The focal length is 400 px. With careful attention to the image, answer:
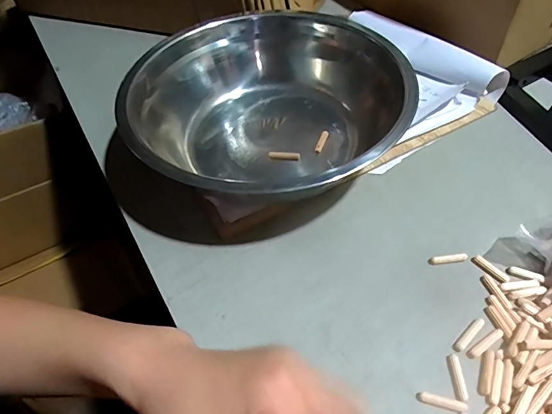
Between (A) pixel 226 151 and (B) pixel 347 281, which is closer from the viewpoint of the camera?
(B) pixel 347 281

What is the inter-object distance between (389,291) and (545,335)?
0.107 meters

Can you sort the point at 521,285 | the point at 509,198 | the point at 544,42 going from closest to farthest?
the point at 521,285
the point at 509,198
the point at 544,42

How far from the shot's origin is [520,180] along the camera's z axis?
0.360 metres

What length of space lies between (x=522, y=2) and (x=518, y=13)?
0.012 meters

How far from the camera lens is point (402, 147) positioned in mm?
386

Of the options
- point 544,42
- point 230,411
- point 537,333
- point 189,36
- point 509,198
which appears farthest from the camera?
point 544,42

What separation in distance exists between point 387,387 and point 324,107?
0.902ft

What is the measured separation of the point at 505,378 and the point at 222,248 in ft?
0.743

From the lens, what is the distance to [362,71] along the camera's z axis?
13.80 inches

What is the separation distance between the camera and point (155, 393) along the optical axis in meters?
0.228

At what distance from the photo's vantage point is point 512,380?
255 millimetres

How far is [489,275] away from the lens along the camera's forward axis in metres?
0.304

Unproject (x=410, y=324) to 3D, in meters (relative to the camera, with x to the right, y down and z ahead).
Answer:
(0.097, 0.085, 0.287)

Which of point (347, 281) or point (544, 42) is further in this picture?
point (544, 42)

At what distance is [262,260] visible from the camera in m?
0.329

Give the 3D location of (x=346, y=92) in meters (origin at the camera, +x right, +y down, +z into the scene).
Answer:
(0.066, -0.107, 0.371)

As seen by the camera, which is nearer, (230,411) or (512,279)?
(230,411)

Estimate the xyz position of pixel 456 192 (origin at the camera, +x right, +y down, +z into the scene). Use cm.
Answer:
(16.4, -1.3, 35.6)

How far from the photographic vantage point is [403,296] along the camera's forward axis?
29.9cm

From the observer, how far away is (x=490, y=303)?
0.950 ft

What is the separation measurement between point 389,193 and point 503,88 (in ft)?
0.627

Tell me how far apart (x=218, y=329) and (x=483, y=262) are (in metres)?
0.211
